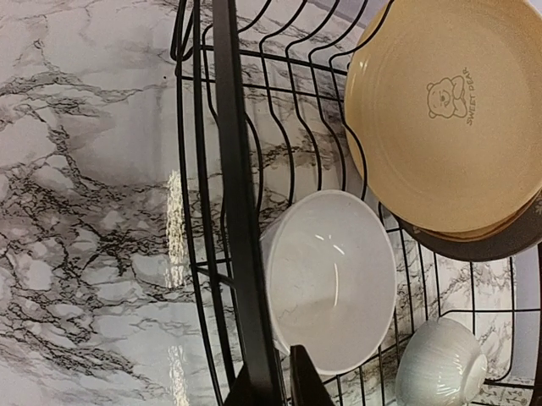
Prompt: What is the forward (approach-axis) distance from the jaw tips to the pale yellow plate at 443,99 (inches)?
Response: 5.1 inches

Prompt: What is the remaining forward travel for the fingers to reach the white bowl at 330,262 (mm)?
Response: 105 millimeters

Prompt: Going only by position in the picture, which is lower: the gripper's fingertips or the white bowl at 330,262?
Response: the gripper's fingertips

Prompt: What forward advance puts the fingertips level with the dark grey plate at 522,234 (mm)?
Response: 59 millimeters

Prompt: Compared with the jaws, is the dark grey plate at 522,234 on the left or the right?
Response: right

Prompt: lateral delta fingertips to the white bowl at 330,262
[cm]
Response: right: 3.8 centimeters

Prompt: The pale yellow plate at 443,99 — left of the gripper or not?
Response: no

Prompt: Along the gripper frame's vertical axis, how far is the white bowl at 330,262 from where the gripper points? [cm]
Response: down: 3.1 centimeters

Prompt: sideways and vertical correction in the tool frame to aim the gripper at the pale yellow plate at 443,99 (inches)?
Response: right: 4.8 inches, then up: 3.5 inches

